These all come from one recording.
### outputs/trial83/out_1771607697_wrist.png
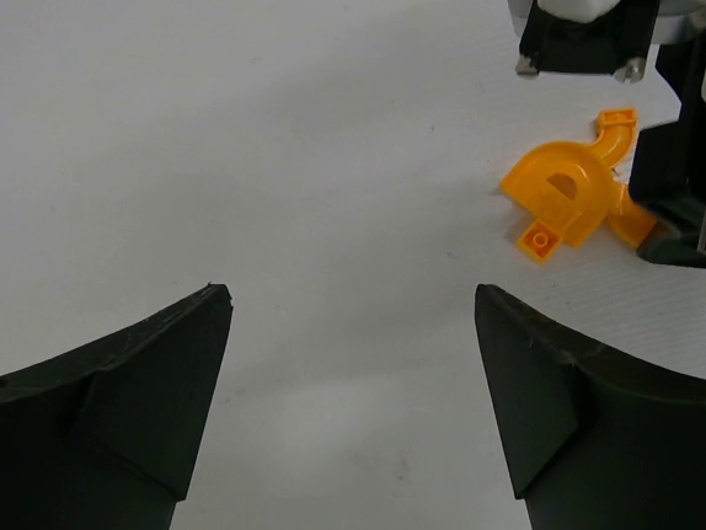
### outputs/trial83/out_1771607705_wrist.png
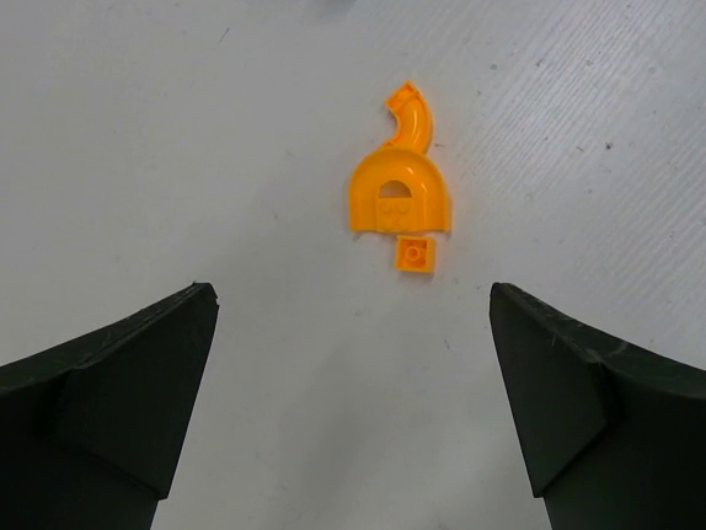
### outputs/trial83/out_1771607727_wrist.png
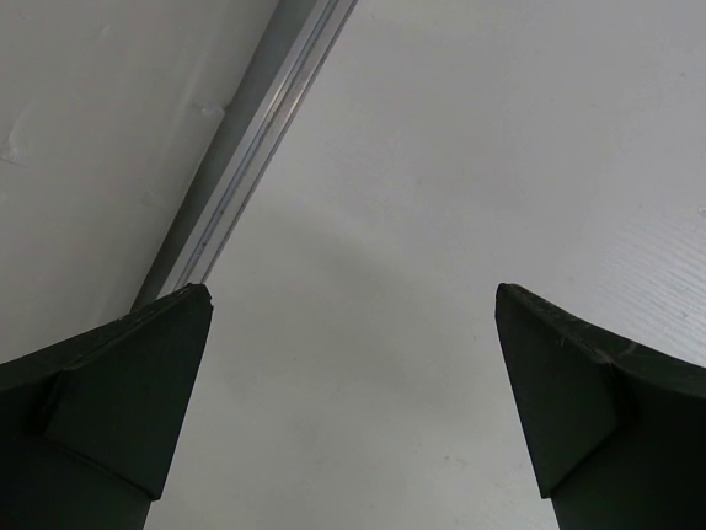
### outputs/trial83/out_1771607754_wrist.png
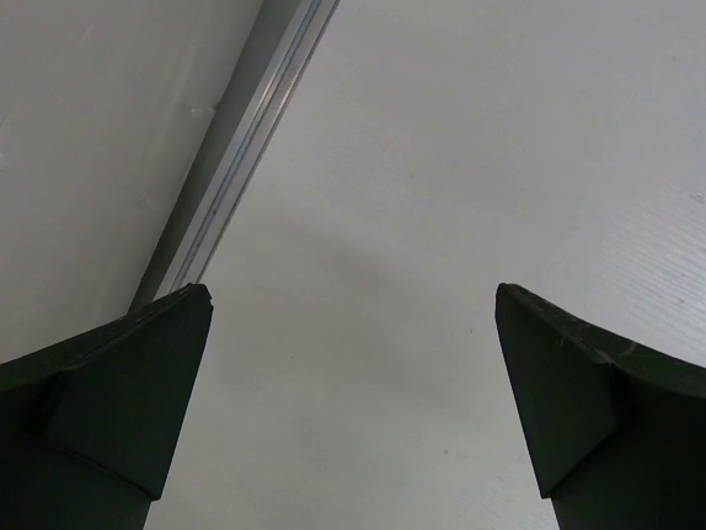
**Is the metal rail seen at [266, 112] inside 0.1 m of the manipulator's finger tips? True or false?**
False

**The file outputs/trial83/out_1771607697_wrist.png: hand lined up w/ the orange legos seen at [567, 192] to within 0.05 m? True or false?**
False

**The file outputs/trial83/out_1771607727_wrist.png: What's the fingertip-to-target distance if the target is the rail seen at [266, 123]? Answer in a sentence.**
Distance is 0.261 m.

